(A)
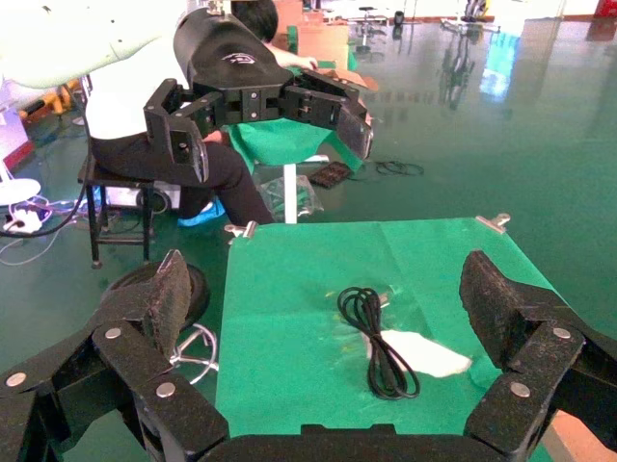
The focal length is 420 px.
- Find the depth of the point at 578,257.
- 186.5 centimetres.
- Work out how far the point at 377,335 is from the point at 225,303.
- 25.9 centimetres.
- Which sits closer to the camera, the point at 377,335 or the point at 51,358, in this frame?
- The point at 51,358.
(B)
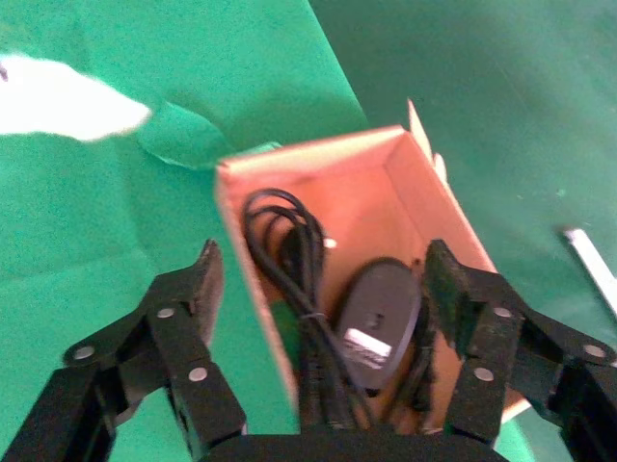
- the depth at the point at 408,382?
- 34.3 centimetres.
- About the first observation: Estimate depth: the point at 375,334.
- 65.1 centimetres.
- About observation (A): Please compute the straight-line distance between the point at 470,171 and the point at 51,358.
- 273.2 centimetres.
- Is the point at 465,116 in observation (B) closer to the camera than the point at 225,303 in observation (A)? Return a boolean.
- False
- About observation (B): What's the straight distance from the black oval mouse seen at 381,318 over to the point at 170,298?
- 26.5 centimetres.
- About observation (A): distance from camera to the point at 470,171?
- 258.8 centimetres.
